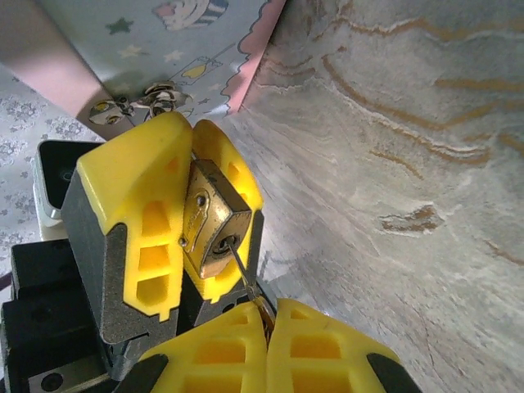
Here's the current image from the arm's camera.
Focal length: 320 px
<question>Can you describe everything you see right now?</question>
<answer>I see a brass-coloured lock held between the yellow jaws of one gripper, while another pair of yellow fingers at the bottom holds a thin metal piece at its keyhole. Some shiny metal items lie near a pastel surface with cartoon drawings and stars at the top. A grey, marble-patterned surface with brown streaks fills the right side.</answer>
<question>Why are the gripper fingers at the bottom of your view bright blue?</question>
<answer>They aren't blue; they're yellow.</answer>
<question>How far is the padlock @ <209, 216> from me, looking through this camera?</question>
<answer>95mm</answer>
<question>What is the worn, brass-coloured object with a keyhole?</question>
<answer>It looks like an old padlock.</answer>
